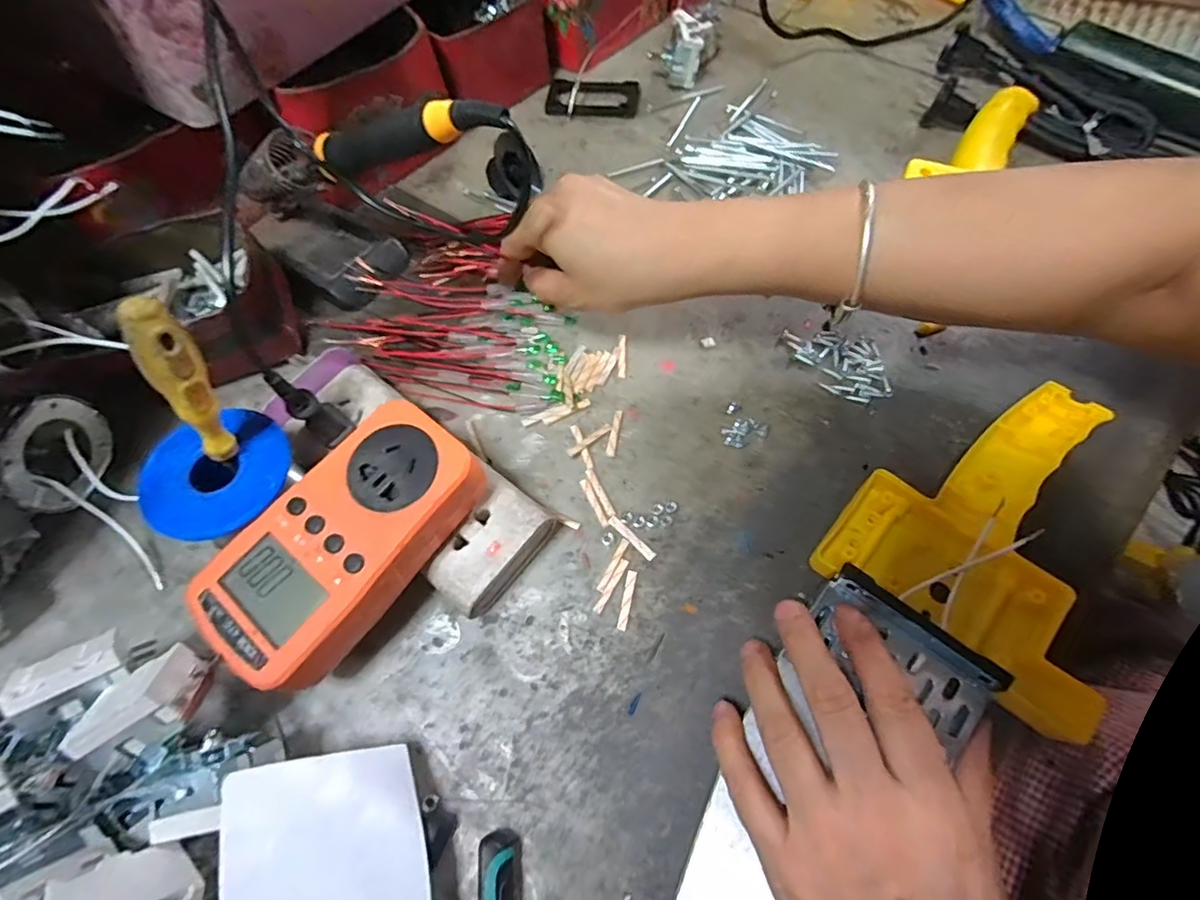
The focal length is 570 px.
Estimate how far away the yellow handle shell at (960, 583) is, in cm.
28.2
